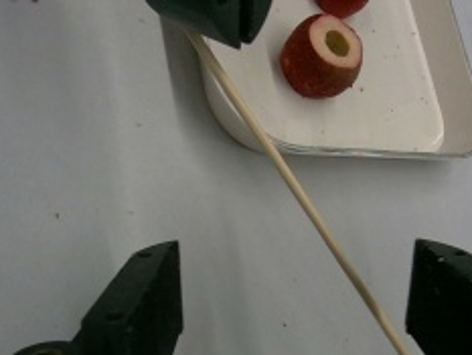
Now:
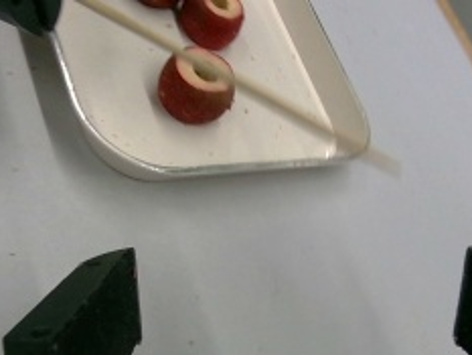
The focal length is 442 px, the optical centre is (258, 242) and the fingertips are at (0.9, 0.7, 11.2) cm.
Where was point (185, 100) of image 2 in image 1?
[310, 72]
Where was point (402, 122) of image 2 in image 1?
out of view
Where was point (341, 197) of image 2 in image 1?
[439, 193]
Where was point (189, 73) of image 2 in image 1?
[320, 45]
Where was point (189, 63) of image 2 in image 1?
[321, 33]
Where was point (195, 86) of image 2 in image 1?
[325, 59]
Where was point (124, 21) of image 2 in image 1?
out of view
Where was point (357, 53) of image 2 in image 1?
out of view
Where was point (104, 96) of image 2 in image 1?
[230, 56]
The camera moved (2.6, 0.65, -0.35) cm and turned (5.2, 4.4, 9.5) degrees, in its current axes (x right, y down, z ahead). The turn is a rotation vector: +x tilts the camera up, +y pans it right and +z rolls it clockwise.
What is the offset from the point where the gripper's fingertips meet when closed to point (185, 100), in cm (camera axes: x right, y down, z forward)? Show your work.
Match in image 1: (310, 72)
Lens distortion: small
Without the rotation = (310, 72) rotated by (-5.2, -4.4, -9.5) degrees = (250, 114)
Parallax in x = 250 - 185 = 65 px
Pixels from centre = 250 - 258 = -8 px
Depth = (focal length * move right - pixels from centre * move ahead) / parallax = (442 * 2.6 - (-8) * (-0.35)) / 65 = (1149.2 - 2.8) / 65 = 1146.4 / 65 = 17.6 cm
Right of the camera = (x - centre x) * depth / focal length = (185 - 258) * 17.6 / 442 = -2.9 cm
Down from the camera = (y - centre y) * depth / focal length = (100 - 242) * 17.6 / 442 = -5.7 cm
From the fingertips = (right, down, depth) - fingertips = (-2.9, -5.7, 17.6) - (0.9, 0.7, 11.2) = (-3.8, -6.4, 6.4) cm
Would closing now pinch that exact spot? no
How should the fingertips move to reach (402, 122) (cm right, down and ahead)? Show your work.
Match in image 1: out of view, so can't triangulate
Estimated depth ≈ 29.1 cm
Right of the camera = (x - centre x) * depth / focal length = (402 - 258) * 29.1 / 442 = 9.5 cm
Down from the camera = (y - centre y) * depth / focal length = (122 - 242) * 29.1 / 442 = -7.9 cm
From the fingertips = (right, down, depth) - fingertips = (9.5, -7.9, 29.1) - (0.9, 0.7, 11.2) = (8.6, -8.6, 17.9) cm
Would closing now pinch that exact spot? no
